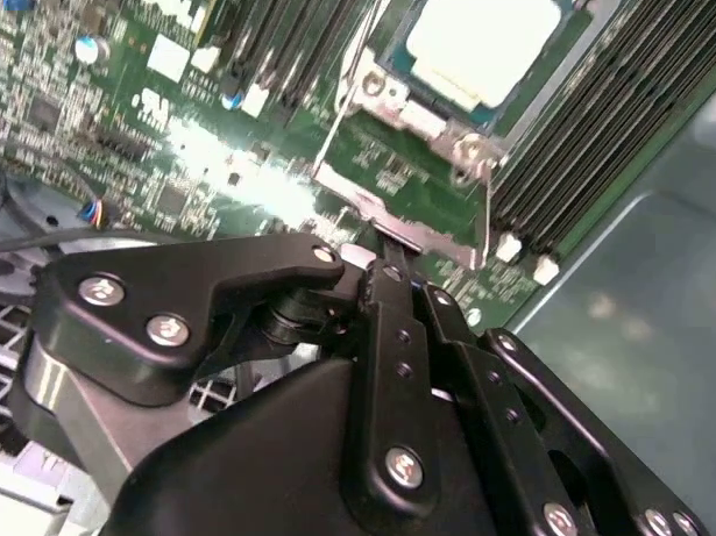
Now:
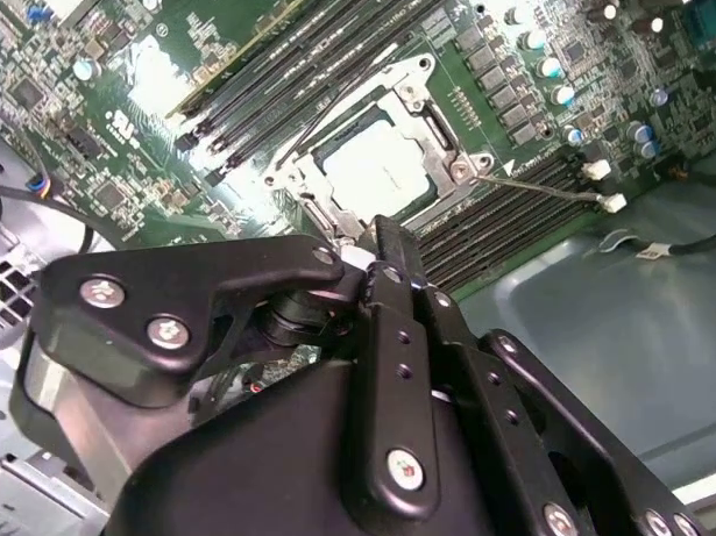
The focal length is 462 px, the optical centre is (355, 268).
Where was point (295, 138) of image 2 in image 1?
[359, 32]
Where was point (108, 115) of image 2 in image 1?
[135, 101]
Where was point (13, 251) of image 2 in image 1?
hidden
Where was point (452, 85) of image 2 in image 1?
out of view
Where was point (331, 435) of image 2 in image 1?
on the gripper
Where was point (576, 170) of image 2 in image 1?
out of view
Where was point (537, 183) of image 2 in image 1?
out of view
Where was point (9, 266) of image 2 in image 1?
hidden
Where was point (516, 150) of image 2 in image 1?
out of view
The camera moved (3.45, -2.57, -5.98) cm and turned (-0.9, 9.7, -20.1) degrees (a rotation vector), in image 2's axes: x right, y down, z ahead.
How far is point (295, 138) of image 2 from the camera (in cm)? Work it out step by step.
Match in image 1: (359, 32)
Lens distortion: small
Without the rotation = (359, 32) rotated by (0.9, -9.7, 20.1) degrees = (365, 26)
Parallax in y = 26 - 138 = -112 px
Pixels from centre = 26 - 268 = -242 px
Depth = (focal length * move down - pixels from centre * move ahead) / parallax = (462 * (-2.57) - (-242) * (-5.98)) / (-112) = (-1187.34 - 1447.16) / (-112) = -2634.5 / (-112) = 23.5 cm
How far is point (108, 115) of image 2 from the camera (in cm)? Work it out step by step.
Match in image 1: (135, 101)
Lens distortion: small
Without the rotation = (135, 101) rotated by (0.9, -9.7, 20.1) degrees = (112, -9)
Parallax in y = -9 - 115 = -124 px
Pixels from centre = -9 - 268 = -277 px
Depth = (focal length * move down - pixels from centre * move ahead) / parallax = (462 * (-2.57) - (-277) * (-5.98)) / (-124) = (-1187.34 - 1656.46) / (-124) = -2843.8 / (-124) = 22.9 cm
